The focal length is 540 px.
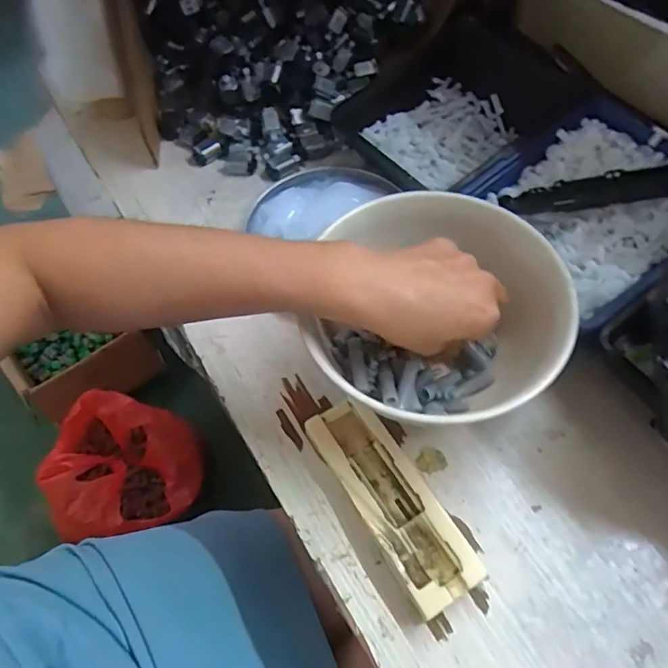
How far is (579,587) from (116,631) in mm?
320

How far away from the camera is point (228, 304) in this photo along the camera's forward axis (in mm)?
312

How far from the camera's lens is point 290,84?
52.6 cm

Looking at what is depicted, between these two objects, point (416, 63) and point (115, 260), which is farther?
point (416, 63)

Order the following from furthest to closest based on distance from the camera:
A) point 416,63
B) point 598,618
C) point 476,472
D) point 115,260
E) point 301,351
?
1. point 416,63
2. point 301,351
3. point 476,472
4. point 598,618
5. point 115,260

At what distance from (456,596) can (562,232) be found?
258 mm

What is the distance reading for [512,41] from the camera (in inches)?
18.77

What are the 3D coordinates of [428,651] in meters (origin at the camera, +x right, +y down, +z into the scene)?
(0.055, 0.184, 0.311)

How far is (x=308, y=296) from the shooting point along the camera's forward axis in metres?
0.296

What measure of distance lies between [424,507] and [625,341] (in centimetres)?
17.0

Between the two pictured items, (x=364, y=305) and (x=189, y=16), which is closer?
(x=364, y=305)

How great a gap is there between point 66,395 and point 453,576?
929 mm

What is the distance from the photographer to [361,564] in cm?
33.6

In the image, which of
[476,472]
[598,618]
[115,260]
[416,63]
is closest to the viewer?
[115,260]

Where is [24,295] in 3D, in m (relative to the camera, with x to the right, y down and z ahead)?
(-0.159, -0.020, 0.278)

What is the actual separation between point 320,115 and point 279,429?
0.314m

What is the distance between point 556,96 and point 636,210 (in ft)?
0.472

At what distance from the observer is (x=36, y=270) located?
0.274m

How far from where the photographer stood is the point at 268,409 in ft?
1.287

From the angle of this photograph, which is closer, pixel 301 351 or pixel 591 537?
pixel 591 537

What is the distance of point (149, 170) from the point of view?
0.532 meters

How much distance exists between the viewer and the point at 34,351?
1100 mm

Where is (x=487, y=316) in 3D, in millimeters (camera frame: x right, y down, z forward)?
(88, -10, 310)
